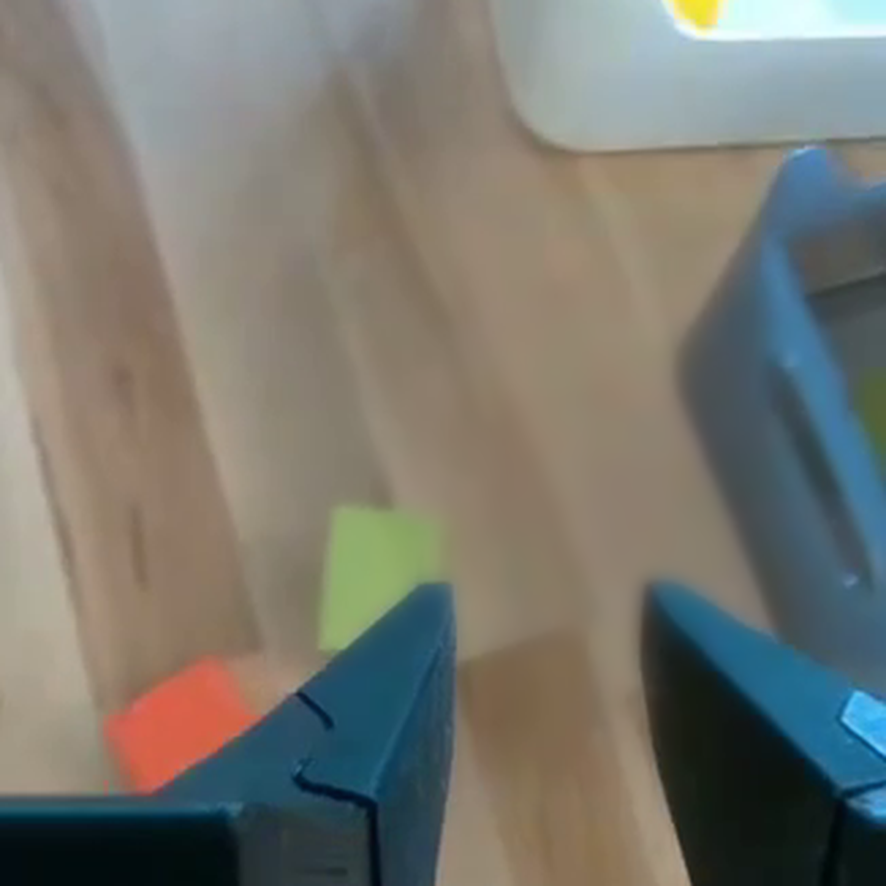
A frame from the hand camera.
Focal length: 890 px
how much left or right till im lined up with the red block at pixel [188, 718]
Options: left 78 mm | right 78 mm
left 78 mm

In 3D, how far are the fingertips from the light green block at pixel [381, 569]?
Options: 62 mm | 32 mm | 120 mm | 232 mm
120 mm

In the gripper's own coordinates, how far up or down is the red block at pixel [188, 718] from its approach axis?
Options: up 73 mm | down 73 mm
down 73 mm

